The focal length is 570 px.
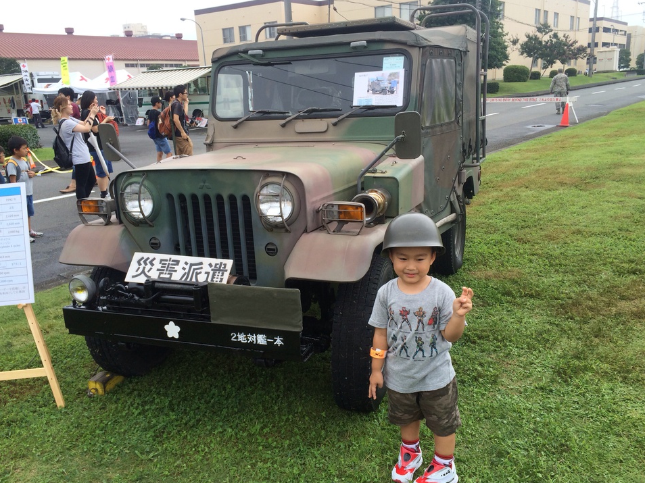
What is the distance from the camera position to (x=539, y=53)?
45744 millimetres

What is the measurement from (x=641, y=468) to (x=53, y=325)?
4362 millimetres

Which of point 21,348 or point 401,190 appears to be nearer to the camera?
point 401,190

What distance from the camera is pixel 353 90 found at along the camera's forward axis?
427 cm

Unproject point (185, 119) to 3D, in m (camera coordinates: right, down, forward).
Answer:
(-2.34, -2.09, 9.82)

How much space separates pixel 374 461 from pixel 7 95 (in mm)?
41982

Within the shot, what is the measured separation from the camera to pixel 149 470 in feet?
9.99

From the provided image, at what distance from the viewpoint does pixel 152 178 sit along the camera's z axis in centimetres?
343

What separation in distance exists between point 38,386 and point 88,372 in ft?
1.07

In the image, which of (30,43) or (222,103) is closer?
(222,103)

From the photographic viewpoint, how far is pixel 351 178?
3.69 m

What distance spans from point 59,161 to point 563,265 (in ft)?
21.7

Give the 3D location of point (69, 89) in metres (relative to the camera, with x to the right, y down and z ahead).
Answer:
(-3.93, -2.36, 8.92)

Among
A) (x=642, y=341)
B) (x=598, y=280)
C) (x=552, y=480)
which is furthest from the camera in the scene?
(x=598, y=280)

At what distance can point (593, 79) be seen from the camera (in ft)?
162

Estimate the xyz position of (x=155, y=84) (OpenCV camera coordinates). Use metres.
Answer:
(-7.88, -7.42, 27.03)

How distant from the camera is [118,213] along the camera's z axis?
3612 millimetres

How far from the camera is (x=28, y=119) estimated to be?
1351 inches

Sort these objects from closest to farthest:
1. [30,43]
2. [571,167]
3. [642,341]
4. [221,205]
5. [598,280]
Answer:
[221,205] → [642,341] → [598,280] → [571,167] → [30,43]

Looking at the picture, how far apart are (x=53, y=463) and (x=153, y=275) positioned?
1139 mm

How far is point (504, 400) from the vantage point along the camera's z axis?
3457 millimetres

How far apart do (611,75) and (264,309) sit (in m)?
64.5

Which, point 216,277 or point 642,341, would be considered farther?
point 642,341
